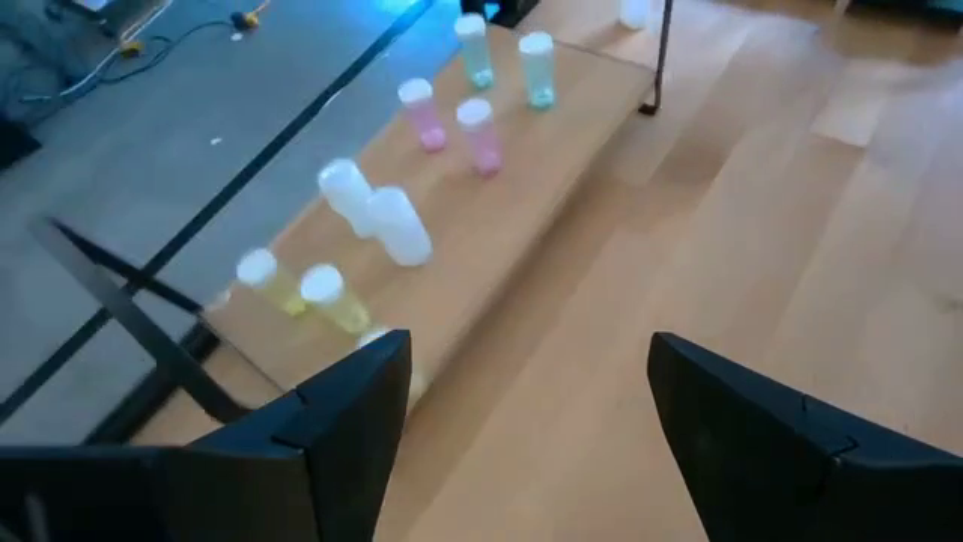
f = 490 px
TCP to the yellowish bottle at (262, 276) along tool axis - 21.1 cm
the yellowish bottle at (262, 276) sideways distance from gripper - left by 16.2 cm
side offset the white ribbed cap at (470, 24) - left by 2.5 cm
